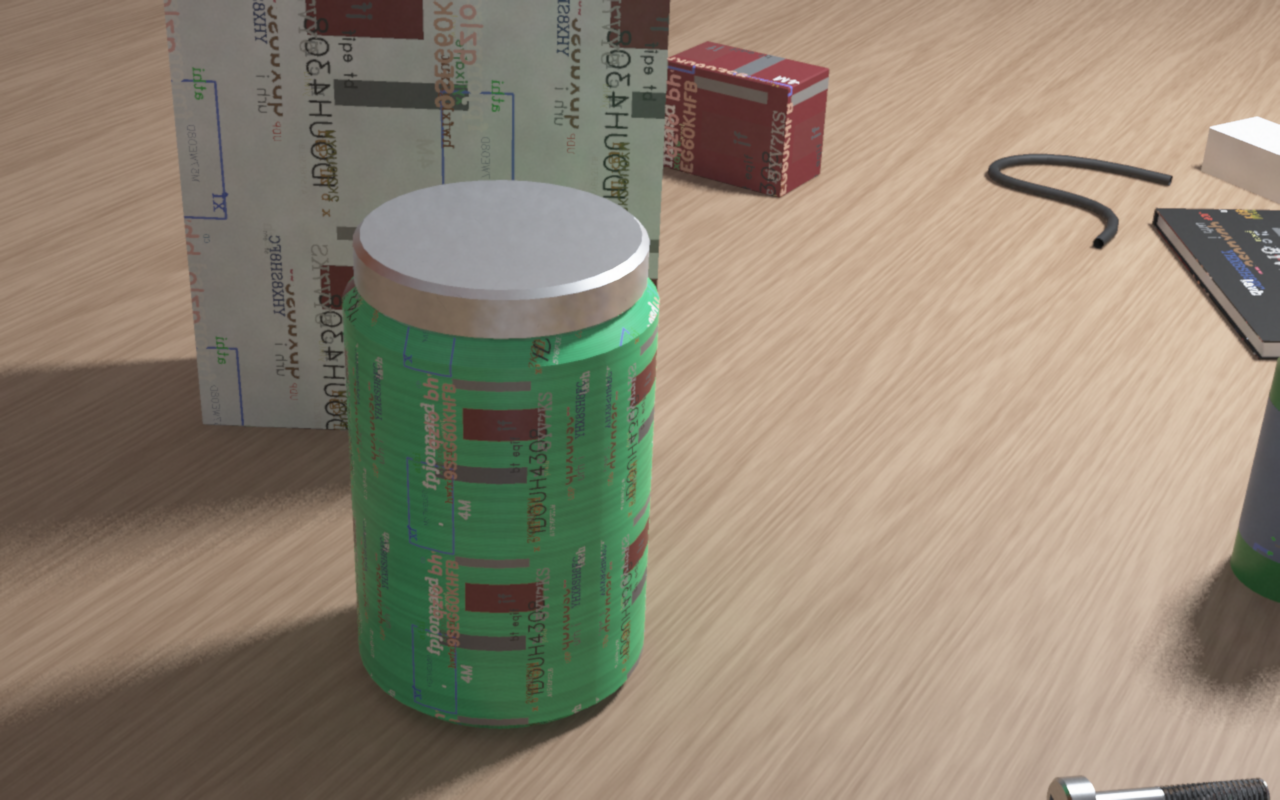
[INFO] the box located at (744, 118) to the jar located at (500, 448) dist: 0.47 m
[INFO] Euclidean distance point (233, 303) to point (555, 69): 0.15 m
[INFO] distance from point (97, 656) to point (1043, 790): 0.29 m
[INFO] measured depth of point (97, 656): 0.54 m
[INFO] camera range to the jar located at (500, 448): 0.47 m
